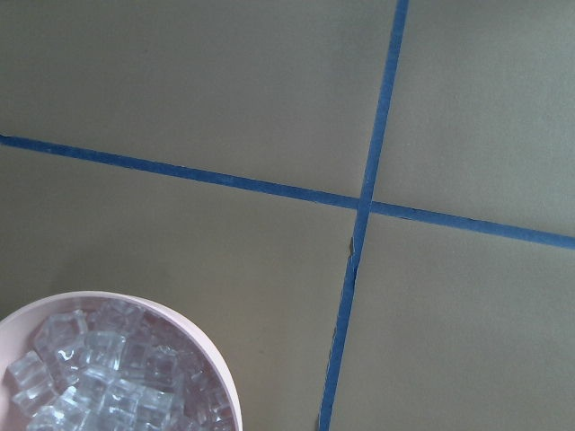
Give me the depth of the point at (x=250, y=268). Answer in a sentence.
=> It's 36.0 cm away.
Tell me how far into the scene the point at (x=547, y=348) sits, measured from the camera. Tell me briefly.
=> Close to 33.8 cm.
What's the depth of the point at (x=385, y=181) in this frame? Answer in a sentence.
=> I'd estimate 35.5 cm.
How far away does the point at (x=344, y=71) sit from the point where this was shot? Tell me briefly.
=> 36.4 cm, roughly.
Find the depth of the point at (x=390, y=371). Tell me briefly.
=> Approximately 34.6 cm.
